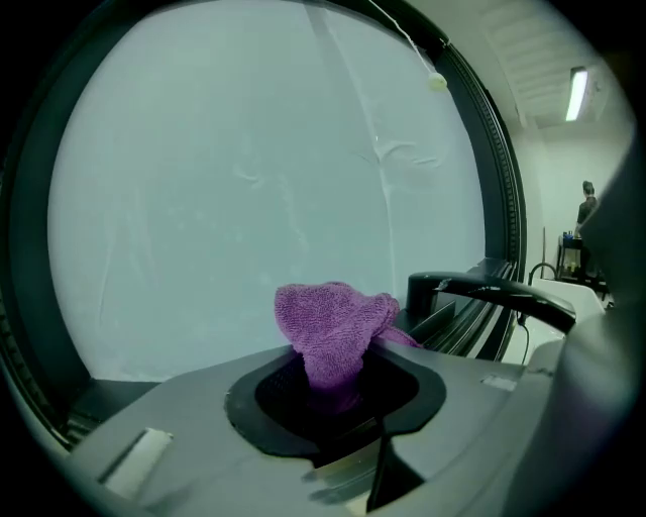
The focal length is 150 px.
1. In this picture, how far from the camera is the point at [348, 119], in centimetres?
12.4 centimetres
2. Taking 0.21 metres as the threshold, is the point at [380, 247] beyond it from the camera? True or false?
False
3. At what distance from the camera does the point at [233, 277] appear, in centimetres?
10.3 centimetres
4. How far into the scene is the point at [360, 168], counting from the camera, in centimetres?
13.3 centimetres
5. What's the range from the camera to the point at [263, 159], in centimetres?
10.2 centimetres
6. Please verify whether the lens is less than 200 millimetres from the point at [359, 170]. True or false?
True
